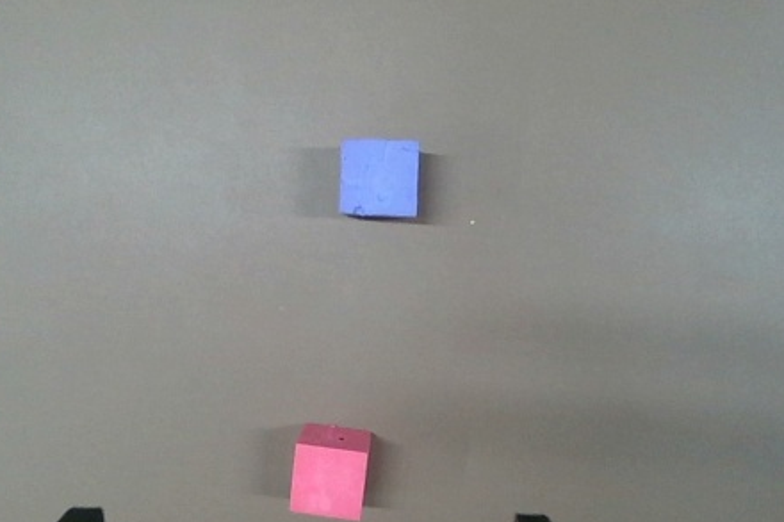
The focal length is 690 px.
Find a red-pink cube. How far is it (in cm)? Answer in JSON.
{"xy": [330, 473], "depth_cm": 56.8}
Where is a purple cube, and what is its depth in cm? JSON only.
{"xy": [380, 182], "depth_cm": 54.7}
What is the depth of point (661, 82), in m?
0.578
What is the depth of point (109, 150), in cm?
61.4
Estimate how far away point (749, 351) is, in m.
0.594
